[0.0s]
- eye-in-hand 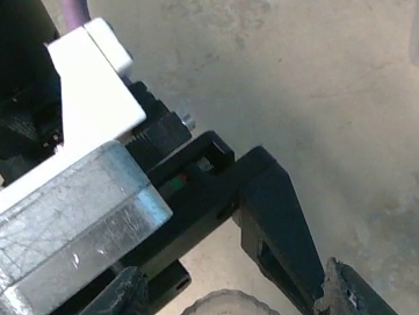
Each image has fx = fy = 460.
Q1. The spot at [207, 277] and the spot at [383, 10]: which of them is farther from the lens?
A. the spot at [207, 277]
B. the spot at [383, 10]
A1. B. the spot at [383, 10]

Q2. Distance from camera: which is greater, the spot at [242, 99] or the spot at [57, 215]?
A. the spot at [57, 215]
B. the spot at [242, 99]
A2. B. the spot at [242, 99]

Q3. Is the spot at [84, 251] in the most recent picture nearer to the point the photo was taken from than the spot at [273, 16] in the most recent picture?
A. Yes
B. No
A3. A. Yes

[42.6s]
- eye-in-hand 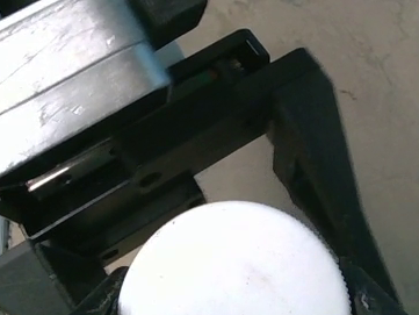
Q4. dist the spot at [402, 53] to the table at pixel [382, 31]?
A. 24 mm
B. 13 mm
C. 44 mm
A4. C. 44 mm

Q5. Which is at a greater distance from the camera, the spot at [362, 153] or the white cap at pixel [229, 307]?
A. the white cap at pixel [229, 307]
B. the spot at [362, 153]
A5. B. the spot at [362, 153]

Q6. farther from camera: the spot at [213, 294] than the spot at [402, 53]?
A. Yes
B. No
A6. B. No

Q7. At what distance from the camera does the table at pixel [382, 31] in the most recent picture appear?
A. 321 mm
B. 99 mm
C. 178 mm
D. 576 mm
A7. D. 576 mm

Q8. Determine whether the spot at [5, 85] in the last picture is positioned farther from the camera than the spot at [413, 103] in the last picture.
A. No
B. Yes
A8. A. No

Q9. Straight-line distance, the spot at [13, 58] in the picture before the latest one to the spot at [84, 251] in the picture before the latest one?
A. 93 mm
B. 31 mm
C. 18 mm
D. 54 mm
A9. A. 93 mm

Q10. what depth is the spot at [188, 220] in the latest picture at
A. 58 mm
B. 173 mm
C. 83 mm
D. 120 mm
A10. C. 83 mm

